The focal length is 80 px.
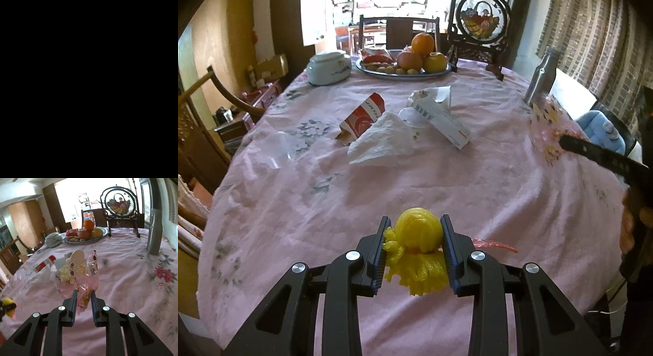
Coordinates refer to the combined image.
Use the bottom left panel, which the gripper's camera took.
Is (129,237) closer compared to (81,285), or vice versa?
(81,285)

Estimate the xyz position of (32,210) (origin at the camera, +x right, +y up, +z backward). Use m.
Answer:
(-1.496, 1.604, -1.522)

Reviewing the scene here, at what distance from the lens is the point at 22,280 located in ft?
1.070

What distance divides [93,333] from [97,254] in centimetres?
30.3

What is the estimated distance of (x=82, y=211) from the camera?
1.076 metres

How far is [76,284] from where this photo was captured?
5.44 inches

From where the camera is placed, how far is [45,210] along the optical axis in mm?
1823

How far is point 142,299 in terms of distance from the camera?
17.7 cm

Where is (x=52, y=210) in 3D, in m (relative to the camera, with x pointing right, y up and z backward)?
(-0.992, 1.633, -1.825)

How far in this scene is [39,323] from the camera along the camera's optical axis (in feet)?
0.170

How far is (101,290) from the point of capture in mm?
229

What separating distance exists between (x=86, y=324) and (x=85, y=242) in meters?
0.413

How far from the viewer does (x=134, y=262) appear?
0.285 m

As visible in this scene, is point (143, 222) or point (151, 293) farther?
point (143, 222)

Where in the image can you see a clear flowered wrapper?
[77, 276]

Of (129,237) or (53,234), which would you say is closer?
(129,237)

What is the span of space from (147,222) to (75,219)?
2.045 meters

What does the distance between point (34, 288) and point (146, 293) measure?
0.385 meters
